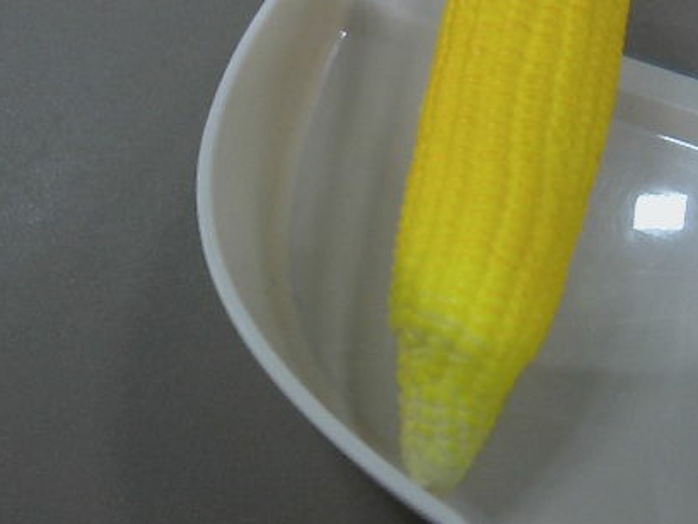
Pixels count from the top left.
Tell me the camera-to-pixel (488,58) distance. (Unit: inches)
7.7
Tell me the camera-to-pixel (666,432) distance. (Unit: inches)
7.9
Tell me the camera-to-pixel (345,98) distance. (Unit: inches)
9.6
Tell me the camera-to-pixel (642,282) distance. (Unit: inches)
8.6
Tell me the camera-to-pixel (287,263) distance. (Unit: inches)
8.8
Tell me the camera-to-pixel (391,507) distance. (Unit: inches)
7.8
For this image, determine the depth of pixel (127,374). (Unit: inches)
8.4
